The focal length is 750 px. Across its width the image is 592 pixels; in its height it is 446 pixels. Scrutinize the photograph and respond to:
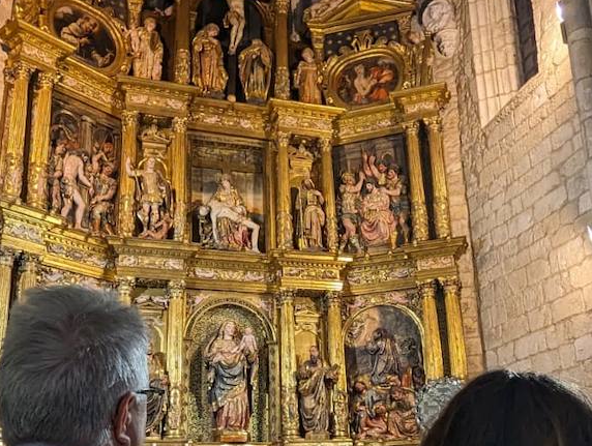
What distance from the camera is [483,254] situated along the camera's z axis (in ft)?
31.9

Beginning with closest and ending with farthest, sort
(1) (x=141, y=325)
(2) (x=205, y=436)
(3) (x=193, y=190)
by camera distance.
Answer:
1. (1) (x=141, y=325)
2. (2) (x=205, y=436)
3. (3) (x=193, y=190)

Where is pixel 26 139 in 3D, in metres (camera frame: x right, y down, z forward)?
(-3.18, -0.96, 8.99)

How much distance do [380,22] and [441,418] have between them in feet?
35.9

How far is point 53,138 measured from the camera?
9.47 metres

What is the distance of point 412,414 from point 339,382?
98 cm

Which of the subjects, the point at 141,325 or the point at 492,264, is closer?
the point at 141,325

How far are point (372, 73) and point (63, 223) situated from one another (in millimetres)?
5237

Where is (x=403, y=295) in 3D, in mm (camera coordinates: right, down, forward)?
(1409, 972, 9855)

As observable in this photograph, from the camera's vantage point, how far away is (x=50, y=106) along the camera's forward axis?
30.5ft

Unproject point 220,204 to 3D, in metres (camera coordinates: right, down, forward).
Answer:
(-1.01, -0.23, 10.21)

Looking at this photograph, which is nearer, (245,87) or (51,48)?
(51,48)

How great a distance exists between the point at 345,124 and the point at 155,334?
420 centimetres

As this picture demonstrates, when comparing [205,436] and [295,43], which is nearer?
[205,436]

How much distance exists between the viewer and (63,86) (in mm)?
9548

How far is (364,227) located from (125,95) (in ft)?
12.0

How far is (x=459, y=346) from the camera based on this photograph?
9.33 meters

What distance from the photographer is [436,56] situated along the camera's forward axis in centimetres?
1145

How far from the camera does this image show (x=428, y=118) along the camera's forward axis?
10700 millimetres

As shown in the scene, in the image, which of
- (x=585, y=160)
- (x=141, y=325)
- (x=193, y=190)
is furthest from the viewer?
(x=193, y=190)

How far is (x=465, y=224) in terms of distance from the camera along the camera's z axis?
1036 centimetres

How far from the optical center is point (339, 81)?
1155 centimetres

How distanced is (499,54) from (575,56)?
3177mm
